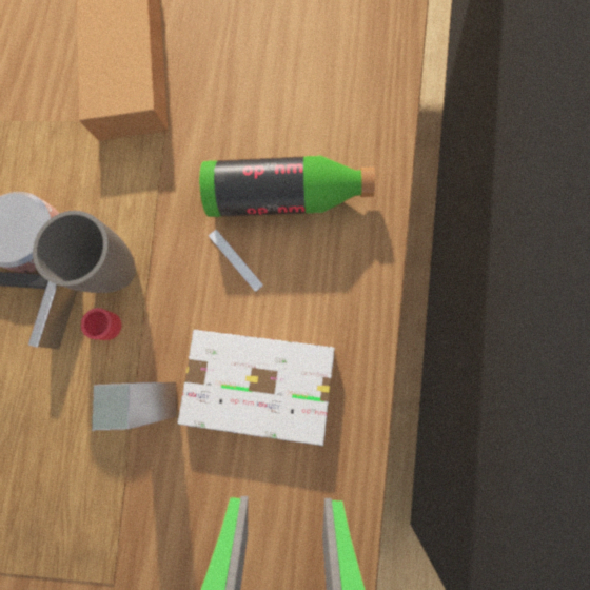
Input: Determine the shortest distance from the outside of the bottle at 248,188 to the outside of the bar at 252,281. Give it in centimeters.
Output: About 1.5 cm.
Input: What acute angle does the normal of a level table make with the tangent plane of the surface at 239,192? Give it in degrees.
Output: About 58°.
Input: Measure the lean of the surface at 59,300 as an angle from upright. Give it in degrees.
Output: About 0°.
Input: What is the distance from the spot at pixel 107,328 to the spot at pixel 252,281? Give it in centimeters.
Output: About 15.6 cm.
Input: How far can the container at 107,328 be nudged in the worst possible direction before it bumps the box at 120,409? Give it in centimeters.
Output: About 6.1 cm.
